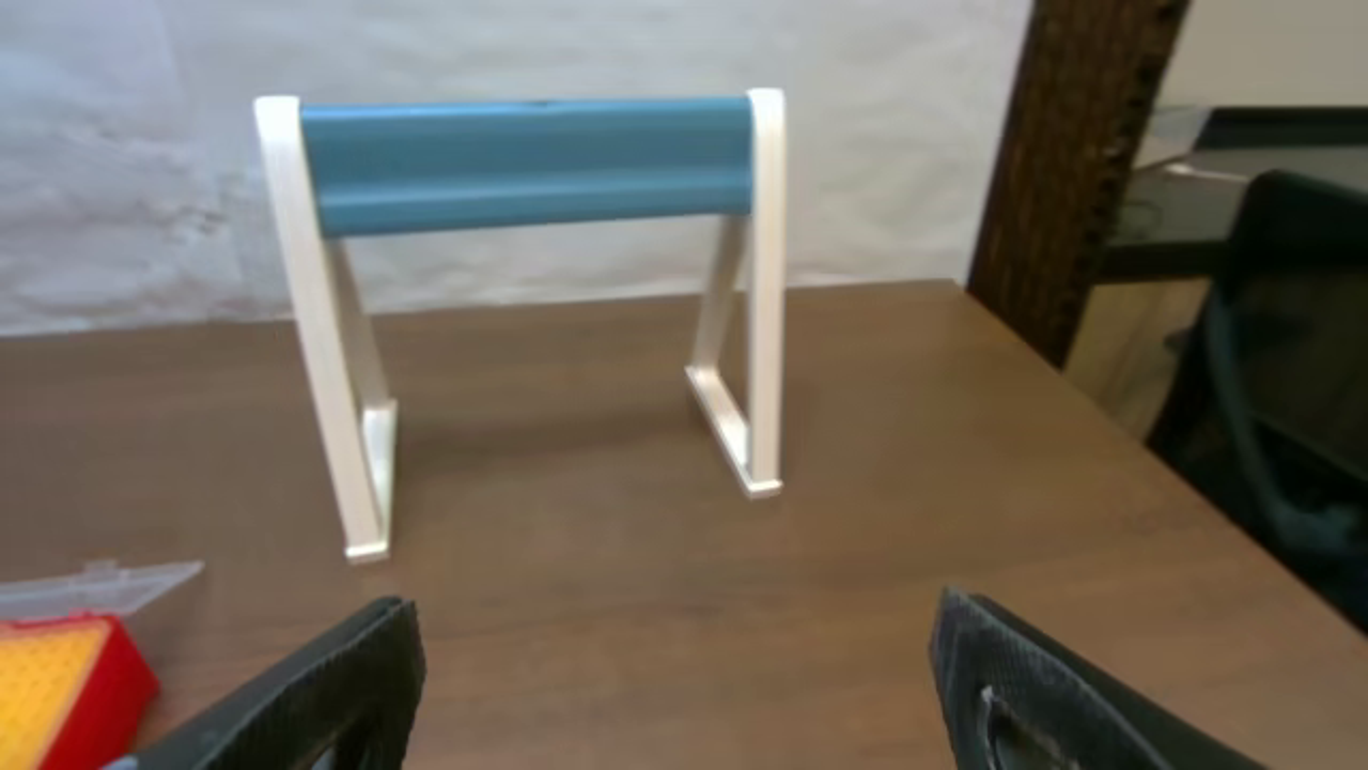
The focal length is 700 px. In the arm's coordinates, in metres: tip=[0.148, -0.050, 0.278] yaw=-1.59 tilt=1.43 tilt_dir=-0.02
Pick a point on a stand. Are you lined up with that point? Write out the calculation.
Stand: at (524, 159)
Going straight down, the gripper lands: below the image
Gap right in the image ≈ -0.098 m
Gap up in the image ≈ 0.352 m
Image right, in the arm's axes = (cos(yaw), sin(yaw)) = (cos(-1.59), sin(-1.59)) = (-0.019, -1.000)
Image up, in the arm's axes = (-sin(yaw), cos(yaw)) = (1.000, -0.019)
Move = gap right × image right + gap up × image up = -0.098 × (-0.019, -1.000) + 0.352 × (1.000, -0.019) = (0.354, 0.091) m
Target = tip + move = (0.148, -0.050) + (0.354, 0.091) = (0.502, 0.041) m
Length of the move = √(0.354² + 0.091²) = 0.366 m
Lined up (within 0.02 m)? 0.366 ≥ 0.02, so no
